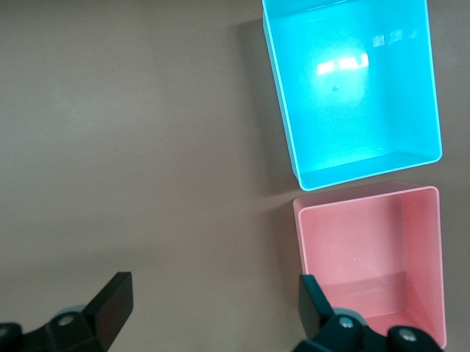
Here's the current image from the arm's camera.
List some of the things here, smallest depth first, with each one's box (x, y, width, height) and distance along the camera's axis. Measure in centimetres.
- blue plastic bin: [263, 0, 179, 191]; 54.0 cm
- pink plastic bin: [294, 182, 152, 166]; 59.9 cm

